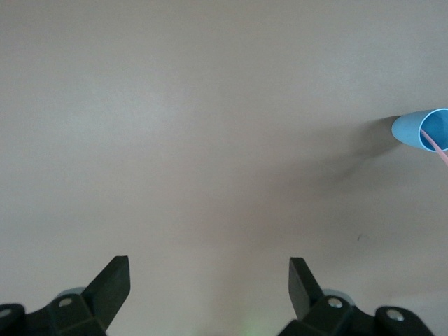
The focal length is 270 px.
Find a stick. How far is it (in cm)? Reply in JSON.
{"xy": [437, 146], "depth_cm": 47.9}
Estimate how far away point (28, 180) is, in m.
0.611
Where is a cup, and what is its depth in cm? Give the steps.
Location: (413, 129)
Opposite edges: (419, 111), (419, 148)
Size in the image = 148 − 111 = 37 px
Actual size ≈ 7.2 cm
Depth = focal length × actual size ÷ size in the image = 270 × 7.2 ÷ 37 = 52.5 cm
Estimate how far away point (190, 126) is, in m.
0.585
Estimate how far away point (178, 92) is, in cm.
57.1
